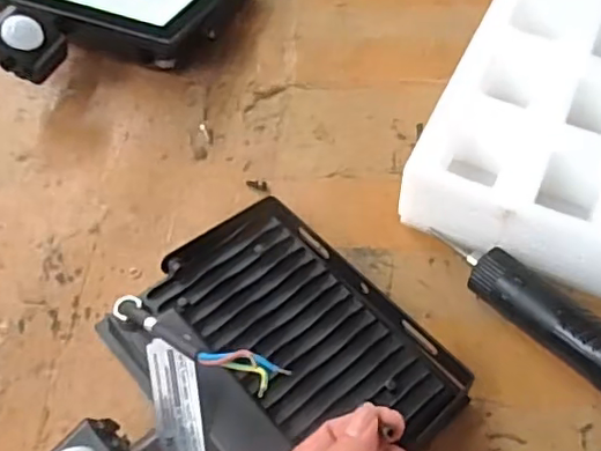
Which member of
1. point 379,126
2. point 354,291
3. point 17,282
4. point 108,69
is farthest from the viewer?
point 108,69

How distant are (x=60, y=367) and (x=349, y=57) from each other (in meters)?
0.31

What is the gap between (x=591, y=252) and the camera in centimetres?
36.6

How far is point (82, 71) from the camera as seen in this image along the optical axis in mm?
550

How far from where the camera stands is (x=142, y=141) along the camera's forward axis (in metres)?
0.50

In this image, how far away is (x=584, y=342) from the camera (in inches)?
13.98

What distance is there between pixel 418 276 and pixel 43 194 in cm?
25.6

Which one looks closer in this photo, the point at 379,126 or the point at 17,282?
the point at 17,282

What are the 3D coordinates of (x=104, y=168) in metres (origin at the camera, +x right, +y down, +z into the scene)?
(-0.129, -0.039, 0.488)

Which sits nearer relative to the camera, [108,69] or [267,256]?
[267,256]

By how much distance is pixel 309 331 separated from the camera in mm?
383

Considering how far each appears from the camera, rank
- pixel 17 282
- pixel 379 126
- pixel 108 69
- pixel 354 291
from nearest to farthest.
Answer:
pixel 354 291
pixel 17 282
pixel 379 126
pixel 108 69

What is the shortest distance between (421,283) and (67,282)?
219 mm

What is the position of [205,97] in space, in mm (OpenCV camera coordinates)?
(-68, -97, 525)

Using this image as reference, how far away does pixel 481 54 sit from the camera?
1.433 ft

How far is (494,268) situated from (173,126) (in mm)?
260

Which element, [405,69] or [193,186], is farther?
[405,69]

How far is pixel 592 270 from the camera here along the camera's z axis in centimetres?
37.1

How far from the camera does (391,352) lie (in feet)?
1.21

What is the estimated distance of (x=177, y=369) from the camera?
34.9 centimetres

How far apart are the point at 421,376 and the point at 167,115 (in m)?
0.28

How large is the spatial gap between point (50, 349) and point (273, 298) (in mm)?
130

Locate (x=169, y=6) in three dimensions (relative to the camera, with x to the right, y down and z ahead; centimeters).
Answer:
(-9.4, -16.6, 53.3)
